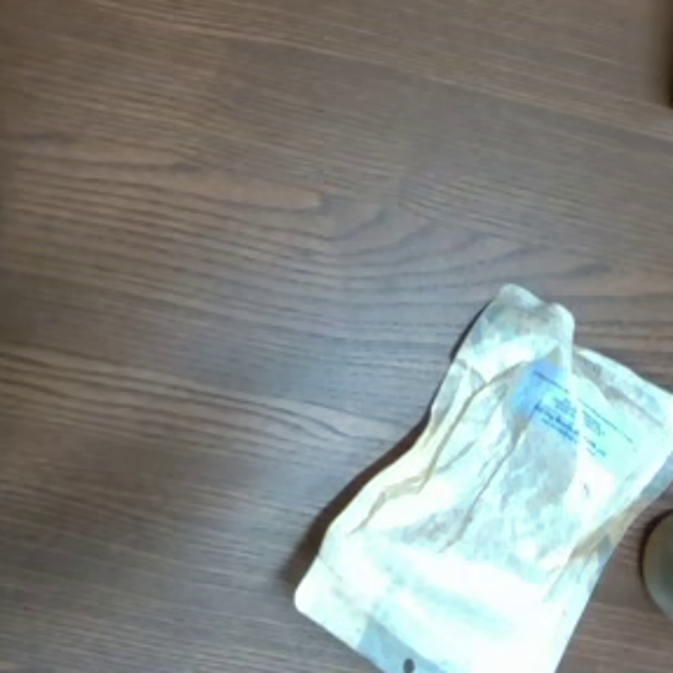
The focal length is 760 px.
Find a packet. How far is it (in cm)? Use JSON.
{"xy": [472, 540], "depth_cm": 41.4}
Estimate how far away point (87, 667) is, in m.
0.402
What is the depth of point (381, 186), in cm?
46.2
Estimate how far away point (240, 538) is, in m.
0.422
